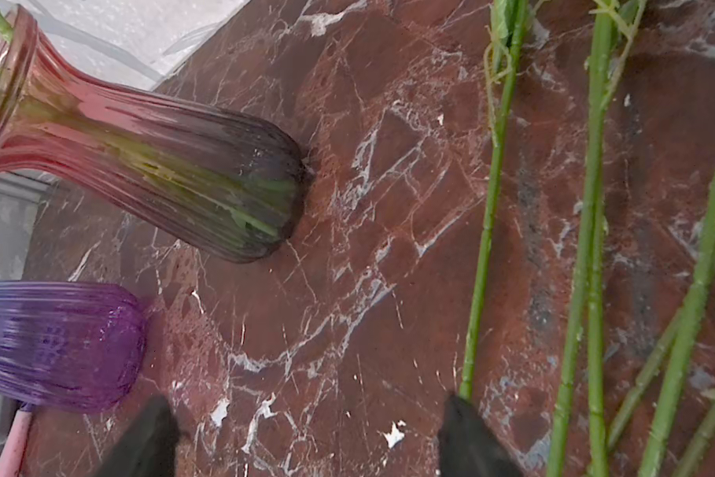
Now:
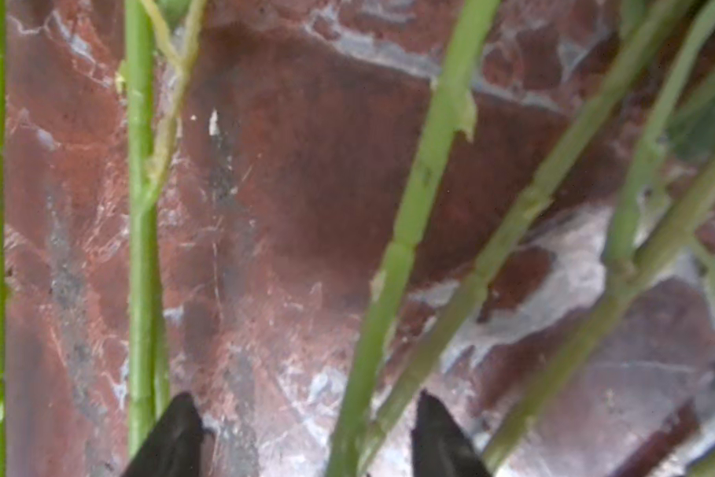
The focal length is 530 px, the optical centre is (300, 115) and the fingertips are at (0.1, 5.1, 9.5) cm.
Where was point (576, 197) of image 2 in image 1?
out of view
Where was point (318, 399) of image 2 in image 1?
[697, 236]
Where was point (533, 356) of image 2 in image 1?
out of view
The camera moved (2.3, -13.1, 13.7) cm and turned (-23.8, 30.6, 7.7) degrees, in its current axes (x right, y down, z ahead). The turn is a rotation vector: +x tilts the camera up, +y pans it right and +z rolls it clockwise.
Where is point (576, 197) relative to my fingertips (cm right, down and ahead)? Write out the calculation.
Same point in image 1: out of view, so can't triangulate
Depth by eye ≈ 10.3 cm
Right of the camera = (x - centre x) · depth / focal length = (576 - 300) · 10.3 / 530 = 5.4 cm
Down from the camera = (y - centre y) · depth / focal length = (197 - 115) · 10.3 / 530 = 1.6 cm
From the fingertips = (right, down, depth) - fingertips = (5.4, 1.6, 10.3) - (0.1, 5.1, 9.5) = (5.3, -3.5, 0.8) cm
If I closed now, would that point be between the fingertips? no
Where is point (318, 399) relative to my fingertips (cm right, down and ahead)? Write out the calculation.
Same point in image 1: (697, 236)
Lens distortion: small
Corrected for the turn = (697, 236) rotated by (23.8, -30.6, -7.7) degrees = (354, -21)
Shift in y = -21 - 399 = -420 px
Pixels from centre = -21 - 115 = -136 px
Depth = (focal length · move down - pixels from centre · move ahead) / shift = (530 · (-13.1) - (-136) · 13.7) / (-420) = (-6943 - (-1863.2)) / (-420) = -5079.8 / (-420) = 12.1 cm
Right of the camera ≈ 0.4 cm
Down from the camera ≈ 6.0 cm
From the fingertips = (right, down, depth) - fingertips = (0.4, 6.0, 12.1) - (0.1, 5.1, 9.5) = (0.3, 0.9, 2.6) cm
If I closed now, would that point be between the fingertips? no
